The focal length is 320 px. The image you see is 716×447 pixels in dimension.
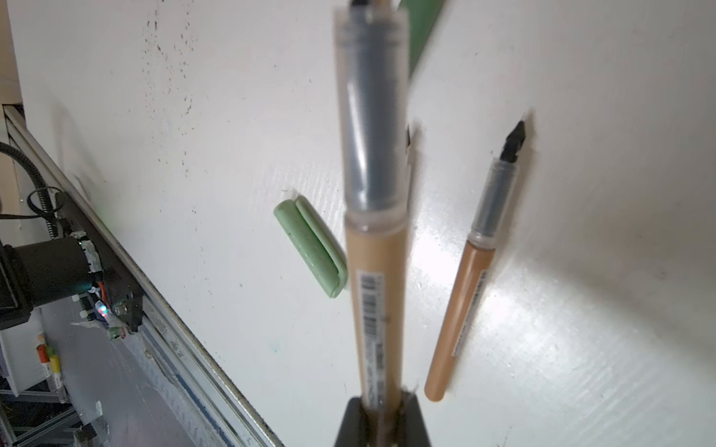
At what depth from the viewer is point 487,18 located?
0.114m

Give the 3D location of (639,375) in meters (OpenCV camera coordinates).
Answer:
(0.100, 0.051, 0.107)

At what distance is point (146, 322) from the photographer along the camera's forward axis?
37.8 cm

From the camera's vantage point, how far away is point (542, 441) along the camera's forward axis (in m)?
0.133

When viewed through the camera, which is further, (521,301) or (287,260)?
(287,260)

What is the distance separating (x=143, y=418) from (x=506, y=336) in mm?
525

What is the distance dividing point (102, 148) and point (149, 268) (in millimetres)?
124

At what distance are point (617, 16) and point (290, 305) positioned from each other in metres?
0.207

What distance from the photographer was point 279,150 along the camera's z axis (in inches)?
7.60

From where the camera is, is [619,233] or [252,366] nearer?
[619,233]

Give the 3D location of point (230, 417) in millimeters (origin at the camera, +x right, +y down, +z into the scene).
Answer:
(-116, 168, 304)

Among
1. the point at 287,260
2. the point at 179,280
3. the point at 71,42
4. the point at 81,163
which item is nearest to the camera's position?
the point at 287,260

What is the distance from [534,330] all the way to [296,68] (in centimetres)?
16.2

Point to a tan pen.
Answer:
(374,249)

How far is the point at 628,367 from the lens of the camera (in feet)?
0.355

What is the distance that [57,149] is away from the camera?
436 mm

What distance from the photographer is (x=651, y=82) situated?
9.1cm

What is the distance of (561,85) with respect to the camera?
0.104 metres
